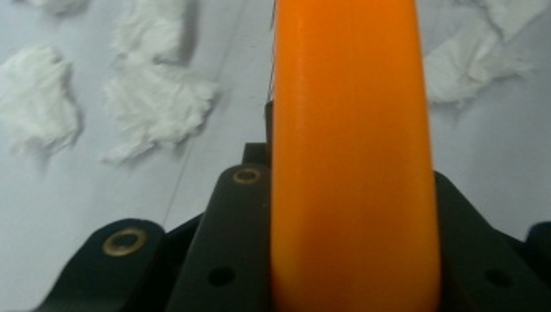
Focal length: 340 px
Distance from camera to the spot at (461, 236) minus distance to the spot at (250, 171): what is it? About -1.1 in
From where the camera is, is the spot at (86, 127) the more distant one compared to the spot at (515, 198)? Yep
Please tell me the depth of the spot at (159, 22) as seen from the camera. About 6.4 in
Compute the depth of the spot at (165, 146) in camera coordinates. About 6.4 in
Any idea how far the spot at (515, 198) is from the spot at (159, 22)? About 7.0 in
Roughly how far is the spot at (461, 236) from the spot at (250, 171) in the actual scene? About 2.1 in
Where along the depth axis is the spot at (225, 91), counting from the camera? About 6.5 in
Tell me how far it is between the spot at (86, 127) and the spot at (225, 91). About 2.8 in
